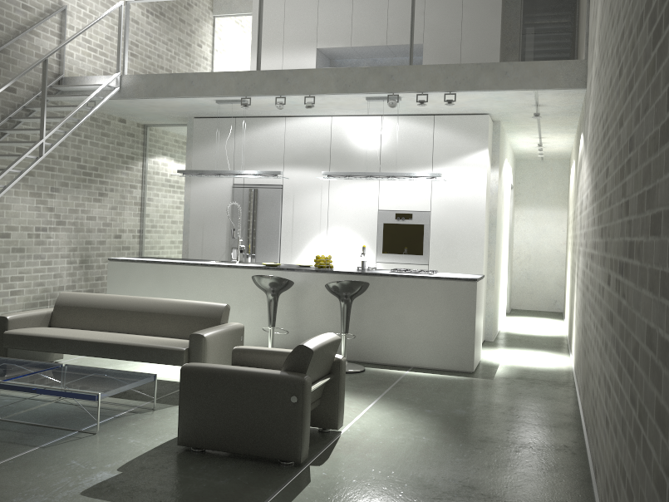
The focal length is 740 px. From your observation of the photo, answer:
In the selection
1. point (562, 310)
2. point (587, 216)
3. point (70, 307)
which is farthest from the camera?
point (562, 310)

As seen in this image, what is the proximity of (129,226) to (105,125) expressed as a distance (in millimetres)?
1625

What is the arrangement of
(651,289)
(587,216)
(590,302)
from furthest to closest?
(587,216) → (590,302) → (651,289)

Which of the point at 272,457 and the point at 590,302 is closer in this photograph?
the point at 272,457

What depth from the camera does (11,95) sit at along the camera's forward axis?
865 cm

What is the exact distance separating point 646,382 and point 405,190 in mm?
7506

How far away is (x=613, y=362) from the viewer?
3509mm

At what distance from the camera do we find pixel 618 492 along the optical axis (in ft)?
10.1

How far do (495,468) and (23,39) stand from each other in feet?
24.5

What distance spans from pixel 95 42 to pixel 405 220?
16.5 ft

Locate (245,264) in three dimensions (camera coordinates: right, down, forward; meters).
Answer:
(-1.04, 0.16, 8.62)

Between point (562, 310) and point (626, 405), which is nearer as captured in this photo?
point (626, 405)

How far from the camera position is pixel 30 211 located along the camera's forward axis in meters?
9.10

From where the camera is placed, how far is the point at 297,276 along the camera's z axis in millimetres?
8204

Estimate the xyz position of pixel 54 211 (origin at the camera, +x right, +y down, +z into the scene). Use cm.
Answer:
(-368, -52, 954)

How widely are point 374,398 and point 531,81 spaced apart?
3.85 meters

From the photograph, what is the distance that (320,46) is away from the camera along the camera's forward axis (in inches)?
484

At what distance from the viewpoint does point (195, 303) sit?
22.2ft

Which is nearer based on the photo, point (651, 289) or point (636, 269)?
point (651, 289)

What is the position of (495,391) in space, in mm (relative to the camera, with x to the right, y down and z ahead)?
(1471, 1285, 6839)

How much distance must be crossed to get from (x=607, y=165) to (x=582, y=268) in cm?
300

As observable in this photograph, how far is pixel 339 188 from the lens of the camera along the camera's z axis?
395 inches

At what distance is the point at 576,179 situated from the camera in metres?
9.97
